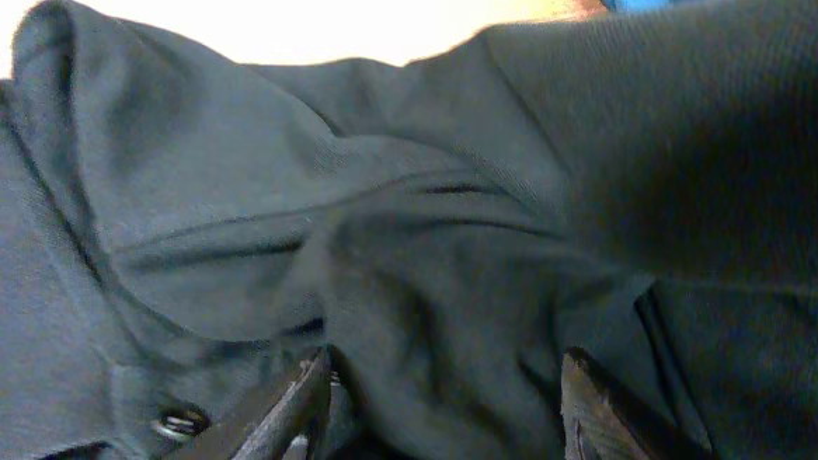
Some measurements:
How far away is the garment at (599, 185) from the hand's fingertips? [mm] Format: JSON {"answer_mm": 73}
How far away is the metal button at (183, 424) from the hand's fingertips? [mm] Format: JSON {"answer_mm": 73}
